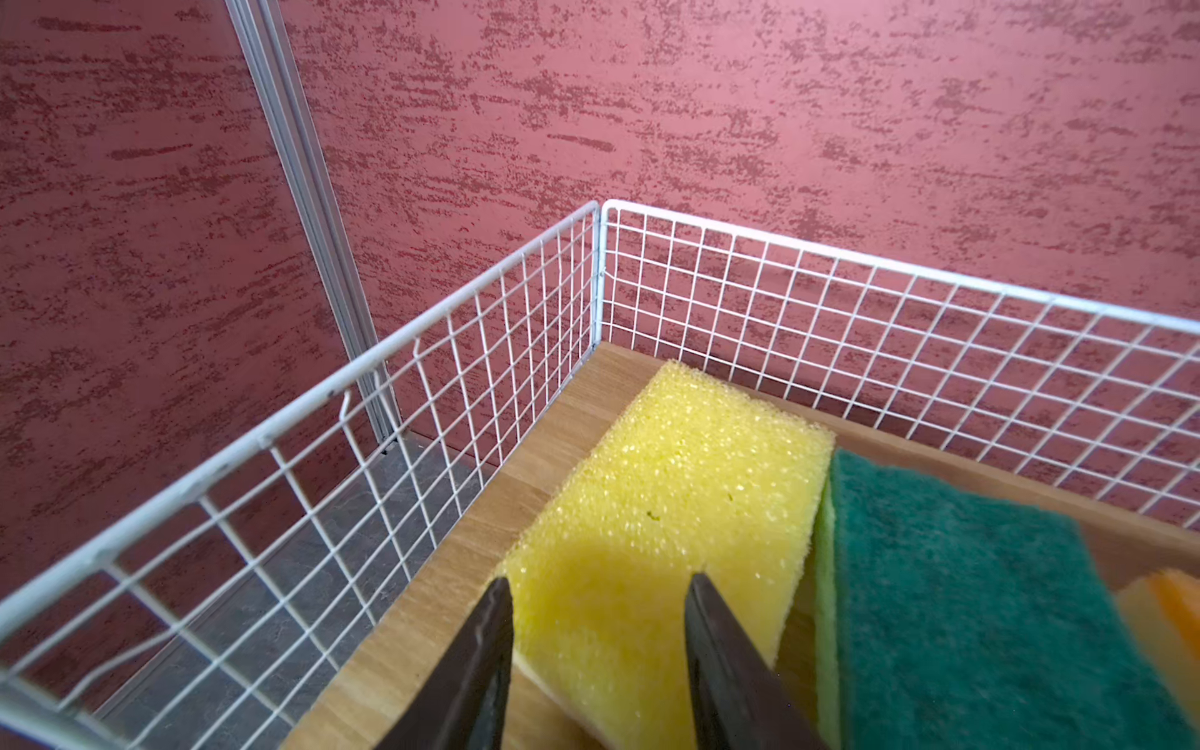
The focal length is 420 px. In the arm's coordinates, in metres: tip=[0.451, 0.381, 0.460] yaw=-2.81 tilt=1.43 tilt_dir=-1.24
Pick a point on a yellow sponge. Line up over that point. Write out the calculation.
Yellow sponge: at (694, 490)
Where the gripper would land: (587, 624)
Error right in the picture ≈ 0.033 m
Error up in the picture ≈ 0.036 m
Picture right, in the arm's axes = (cos(yaw), sin(yaw)) = (cos(-2.81), sin(-2.81)) = (-0.946, -0.326)
Picture up, in the arm's axes = (-sin(yaw), cos(yaw)) = (0.326, -0.946)
Move = error right × picture right + error up × picture up = 0.033 × (-0.946, -0.326) + 0.036 × (0.326, -0.946) = (-0.019, -0.045) m
New position = tip + move = (0.451, 0.381) + (-0.019, -0.045) = (0.432, 0.336) m
Length of the move = √((-0.019)² + (-0.045)²) = 0.049 m
Lined up before the move (within 0.02 m)? 0.049 ≥ 0.02, so no
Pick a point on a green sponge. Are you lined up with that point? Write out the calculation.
Green sponge: at (985, 652)
Where the gripper would land: (587, 624)
Error right in the picture ≈ 0.095 m
Error up in the picture ≈ -0.004 m
Picture right, in the arm's axes = (cos(yaw), sin(yaw)) = (cos(-2.81), sin(-2.81)) = (-0.946, -0.326)
Picture up, in the arm's axes = (-sin(yaw), cos(yaw)) = (0.326, -0.946)
Move = error right × picture right + error up × picture up = 0.095 × (-0.946, -0.326) + (-0.004) × (0.326, -0.946) = (-0.091, -0.027) m
New position = tip + move = (0.451, 0.381) + (-0.091, -0.027) = (0.360, 0.354) m
Length of the move = √((-0.091)² + (-0.027)²) = 0.095 m
Lined up (within 0.02 m)? 0.095 ≥ 0.02, so no
